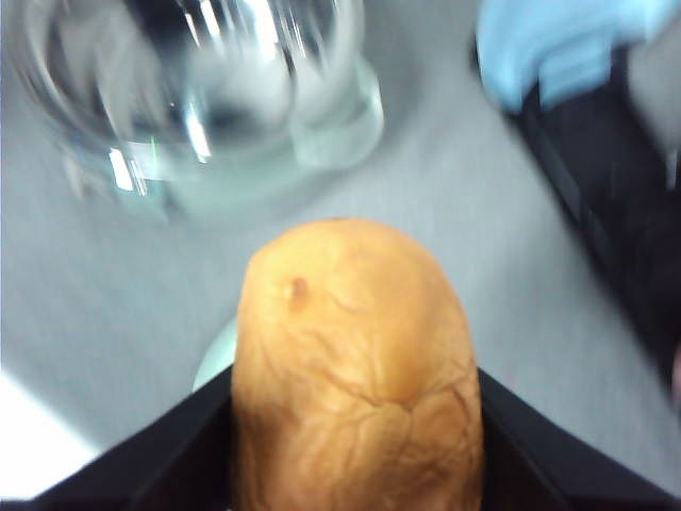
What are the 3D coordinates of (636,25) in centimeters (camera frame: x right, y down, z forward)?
(24.4, -19.5, 40.9)

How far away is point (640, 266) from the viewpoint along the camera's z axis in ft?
1.343

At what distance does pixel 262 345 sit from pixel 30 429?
408 millimetres

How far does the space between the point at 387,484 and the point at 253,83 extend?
16.20 inches

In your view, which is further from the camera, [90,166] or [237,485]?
[90,166]

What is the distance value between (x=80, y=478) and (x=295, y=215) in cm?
36.6

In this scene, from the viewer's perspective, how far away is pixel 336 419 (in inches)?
3.16

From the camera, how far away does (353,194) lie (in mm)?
436

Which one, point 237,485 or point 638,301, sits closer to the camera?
point 237,485

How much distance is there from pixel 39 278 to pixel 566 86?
0.493m

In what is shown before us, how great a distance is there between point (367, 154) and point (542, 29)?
0.583 ft

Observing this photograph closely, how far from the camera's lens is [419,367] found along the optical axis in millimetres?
85

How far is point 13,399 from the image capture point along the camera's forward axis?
0.395 m

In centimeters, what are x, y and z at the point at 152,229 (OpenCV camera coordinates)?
(-17.4, -2.2, 42.6)

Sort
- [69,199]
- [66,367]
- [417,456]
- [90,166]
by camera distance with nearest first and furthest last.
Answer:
[417,456]
[90,166]
[66,367]
[69,199]

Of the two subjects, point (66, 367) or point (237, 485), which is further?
point (66, 367)

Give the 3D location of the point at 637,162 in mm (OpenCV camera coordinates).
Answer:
(255, -81, 429)

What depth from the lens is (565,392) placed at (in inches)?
16.01

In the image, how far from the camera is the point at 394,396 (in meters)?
0.082

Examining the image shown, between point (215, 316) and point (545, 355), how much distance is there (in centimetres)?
28.3

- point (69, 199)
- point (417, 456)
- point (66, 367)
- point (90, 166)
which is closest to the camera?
point (417, 456)

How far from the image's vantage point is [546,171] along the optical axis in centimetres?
43.6

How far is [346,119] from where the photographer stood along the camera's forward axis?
0.341 metres
